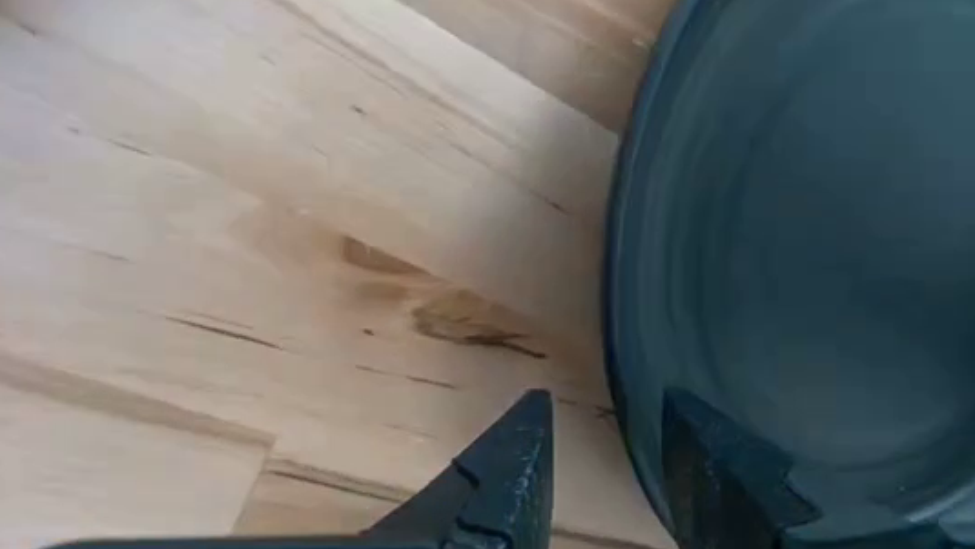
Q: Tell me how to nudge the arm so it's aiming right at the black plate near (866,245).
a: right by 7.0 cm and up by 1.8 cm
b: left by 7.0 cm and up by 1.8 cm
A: a
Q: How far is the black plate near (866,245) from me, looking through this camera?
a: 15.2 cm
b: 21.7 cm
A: a
